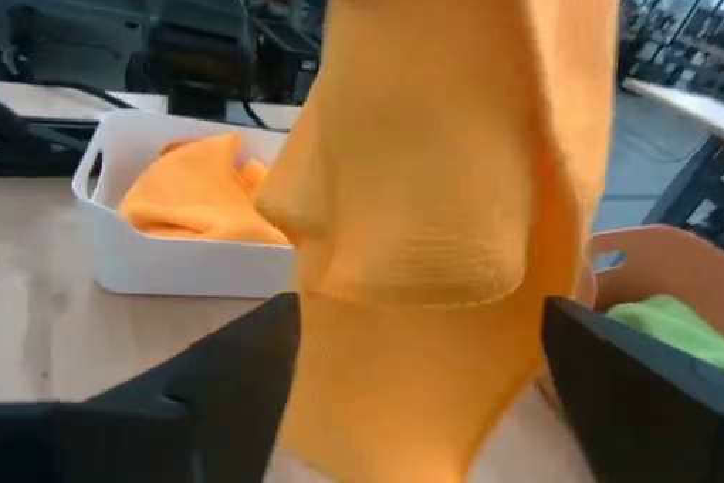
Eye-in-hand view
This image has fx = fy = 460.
(1) Forward gap along the approach axis between gripper tips and the hanging towel at (436, 185)? Roughly is fine. Reply in plain English.
Solution: The fingertips would come level with the hanging towel at (436, 185) after a forward move of 14 millimeters.
(2) What's the planar correction from the current tool axis to the hanging towel at (436, 185)? Roughly is fine. Reply in plain English.
Solution: The end effector points straight at the hanging towel at (436, 185) after shifting 3 millimeters right and 26 millimeters up.
